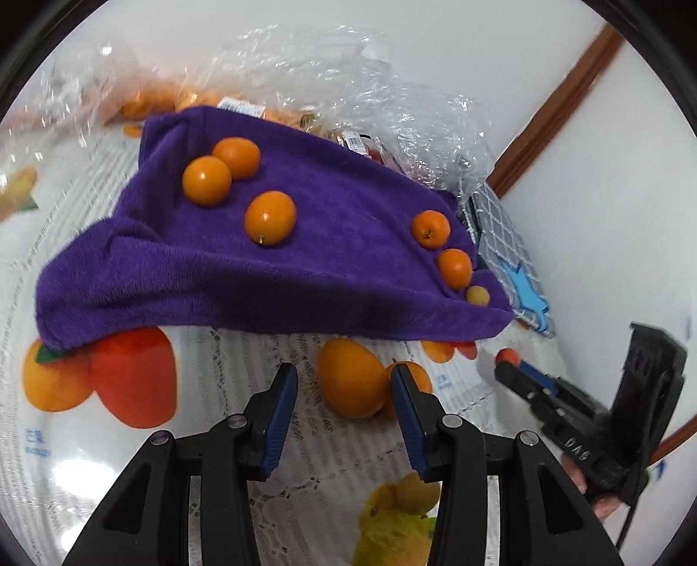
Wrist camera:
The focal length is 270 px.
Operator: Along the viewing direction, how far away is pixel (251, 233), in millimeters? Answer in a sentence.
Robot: The distance from the camera to pixel (251, 233) is 149 mm.
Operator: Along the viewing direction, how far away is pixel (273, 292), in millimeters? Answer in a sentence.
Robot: The distance from the camera to pixel (273, 292) is 116 mm.
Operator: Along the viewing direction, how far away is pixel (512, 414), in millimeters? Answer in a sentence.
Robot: The distance from the camera to pixel (512, 414) is 202 mm.
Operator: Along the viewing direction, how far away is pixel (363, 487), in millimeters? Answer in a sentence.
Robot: The distance from the camera to pixel (363, 487) is 108 mm.
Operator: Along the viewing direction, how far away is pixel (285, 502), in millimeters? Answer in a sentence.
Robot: The distance from the camera to pixel (285, 502) is 87 mm.
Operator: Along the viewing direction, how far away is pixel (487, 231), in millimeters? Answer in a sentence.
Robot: The distance from the camera to pixel (487, 231) is 388 mm.
